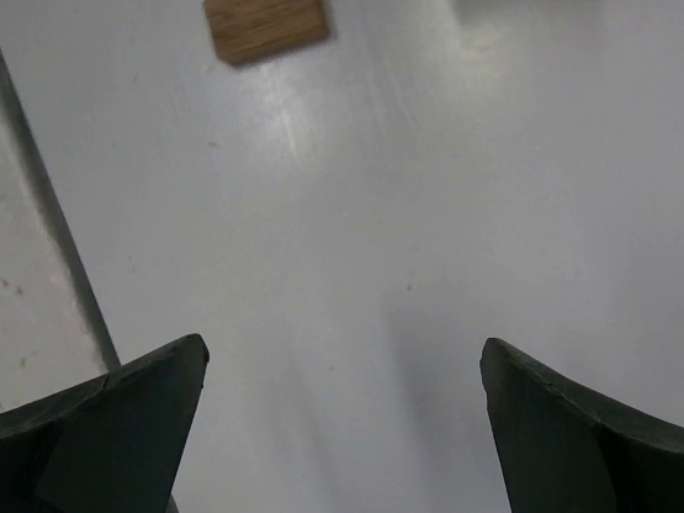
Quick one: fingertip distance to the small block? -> 7.3 in
